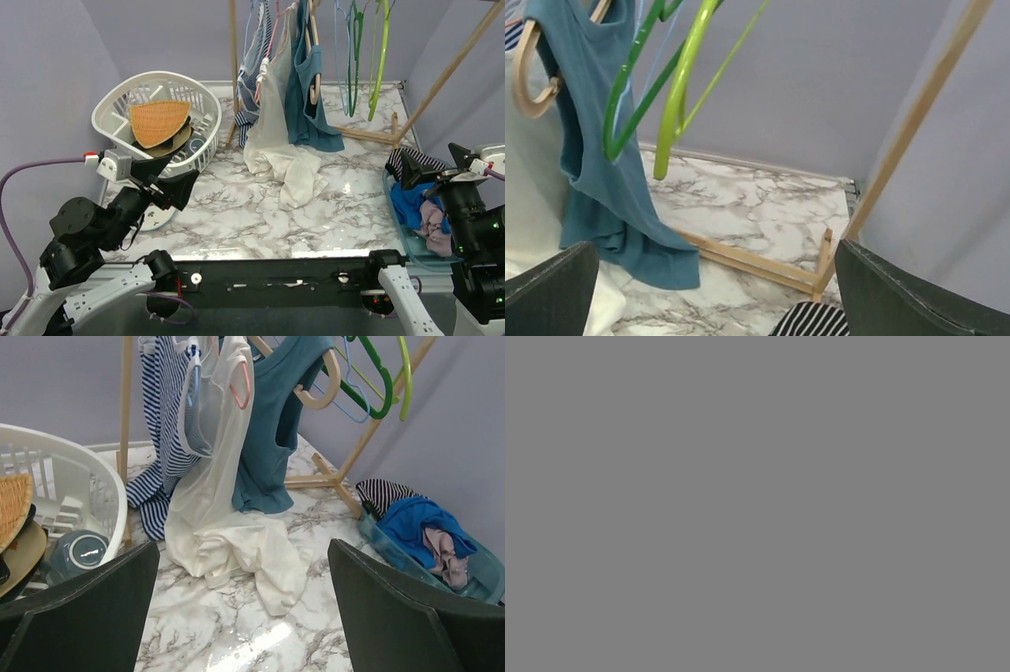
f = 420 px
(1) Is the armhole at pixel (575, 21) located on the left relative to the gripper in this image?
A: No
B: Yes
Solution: B
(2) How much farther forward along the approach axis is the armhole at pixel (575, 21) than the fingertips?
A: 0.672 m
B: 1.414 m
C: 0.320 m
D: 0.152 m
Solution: C
